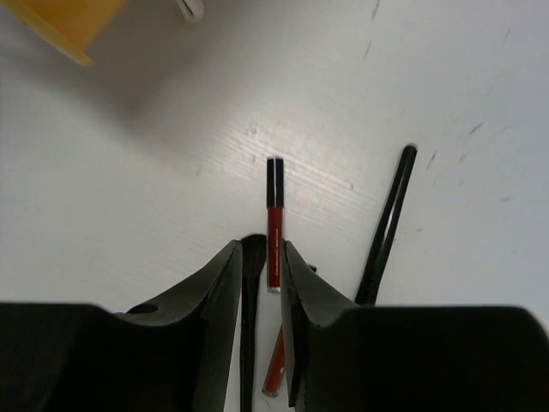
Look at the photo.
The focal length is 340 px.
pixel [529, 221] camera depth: 10.2 in
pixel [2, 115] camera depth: 11.4 in
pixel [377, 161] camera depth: 10.6 in
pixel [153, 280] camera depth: 10.8 in
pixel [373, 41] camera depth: 10.8 in
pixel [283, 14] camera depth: 11.0 in
